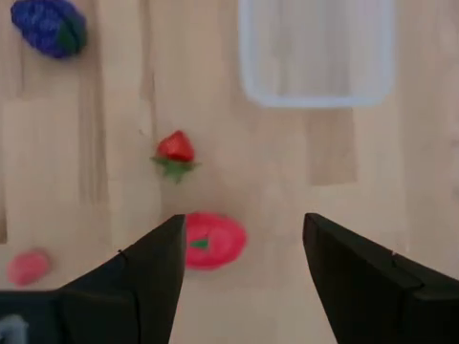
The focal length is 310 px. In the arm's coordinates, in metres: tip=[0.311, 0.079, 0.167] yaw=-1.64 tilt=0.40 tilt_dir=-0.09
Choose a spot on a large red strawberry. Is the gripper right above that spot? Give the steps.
Large red strawberry: at (215, 238)
Going straight down, the gripper lands at: (224, 201)
Error right in the picture ≈ -0.008 m
Error up in the picture ≈ -0.027 m
Picture right, in the arm's axes = (cos(yaw), sin(yaw)) = (cos(-1.64), sin(-1.64)) = (-0.069, -0.998)
Picture up, in the arm's axes = (-sin(yaw), cos(yaw)) = (0.998, -0.069)
Move = error right × picture right + error up × picture up = -0.008 × (-0.069, -0.998) + (-0.027) × (0.998, -0.069) = (-0.026, 0.010) m
Goal = tip + move = (0.311, 0.079) + (-0.026, 0.010) = (0.285, 0.089) m
Length of the move = √((-0.026)² + 0.010²) = 0.028 m
Lined up (within 0.02 m)? 0.028 ≥ 0.02, so no
